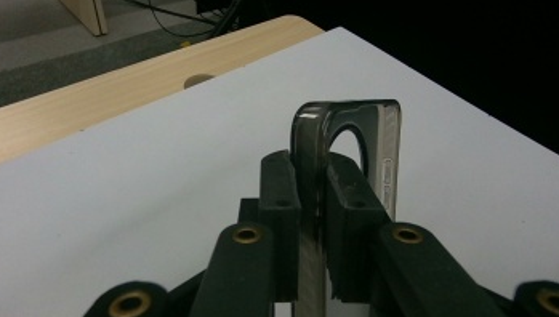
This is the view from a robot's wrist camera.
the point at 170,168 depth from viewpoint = 313 mm.
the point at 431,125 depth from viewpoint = 407 mm.
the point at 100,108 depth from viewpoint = 379 mm.
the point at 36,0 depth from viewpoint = 1695 mm.
